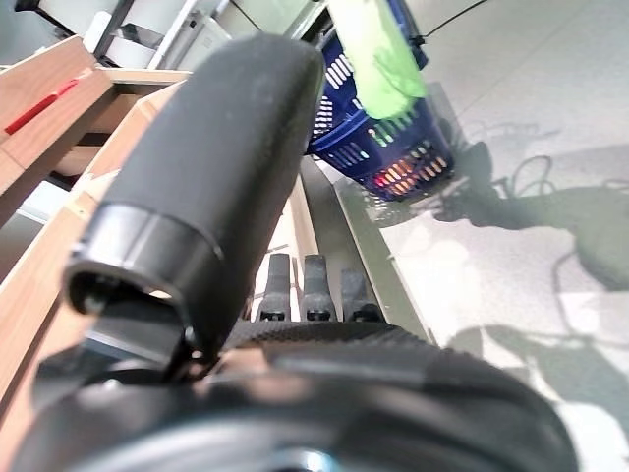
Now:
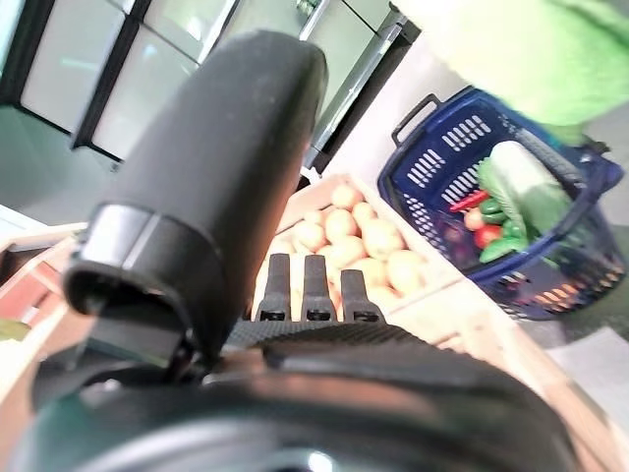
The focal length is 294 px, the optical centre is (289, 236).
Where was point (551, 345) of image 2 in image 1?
[389, 218]
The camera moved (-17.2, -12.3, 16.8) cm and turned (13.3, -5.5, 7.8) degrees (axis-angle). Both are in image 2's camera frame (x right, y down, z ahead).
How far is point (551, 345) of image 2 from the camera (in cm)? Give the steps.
In image 1: (389, 218)
Lens distortion: small
Without the rotation = (389, 218) rotated by (-13.3, 5.5, -7.8) degrees = (424, 271)
Parallax in x = 424 − 551 = -127 px
Pixels from centre = 424 − 289 = 135 px
Depth = (focal length × move right − pixels from centre × move ahead) ÷ parallax = (294 × (-17.2) − 135 × 16.8) ÷ (-127) = (-5056.8 − 2268) ÷ (-127) = -7324.8 ÷ (-127) = 57.7 cm
